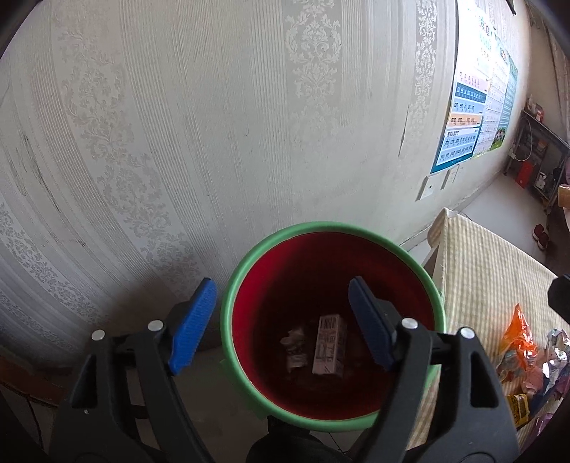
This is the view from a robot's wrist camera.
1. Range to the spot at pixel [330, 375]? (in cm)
The spot at pixel [330, 375] sits about 29.7 centimetres away.
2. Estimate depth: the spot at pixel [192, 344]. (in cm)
About 7.7 centimetres.
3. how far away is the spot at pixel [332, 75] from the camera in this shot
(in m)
It's roughly 0.238 metres from the lens.
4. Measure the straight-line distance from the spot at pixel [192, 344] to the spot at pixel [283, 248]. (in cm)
It comes to 20.6 centimetres.
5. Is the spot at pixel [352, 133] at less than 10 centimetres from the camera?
nope
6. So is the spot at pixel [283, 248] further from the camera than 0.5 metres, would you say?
nope
